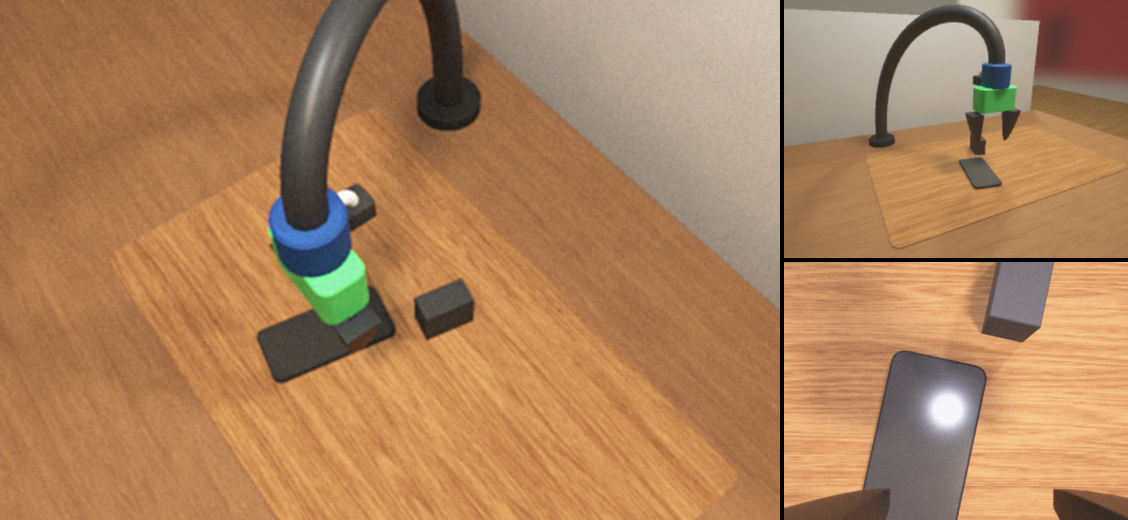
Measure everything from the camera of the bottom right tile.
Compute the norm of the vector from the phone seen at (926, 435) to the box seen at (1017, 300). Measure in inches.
4.6
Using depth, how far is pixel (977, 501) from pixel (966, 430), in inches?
2.3
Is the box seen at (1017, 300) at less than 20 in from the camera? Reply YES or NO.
YES.
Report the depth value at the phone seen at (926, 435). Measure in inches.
8.6
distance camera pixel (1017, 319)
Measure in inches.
7.1
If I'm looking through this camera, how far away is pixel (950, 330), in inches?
9.1
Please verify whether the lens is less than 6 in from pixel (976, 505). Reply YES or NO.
NO.
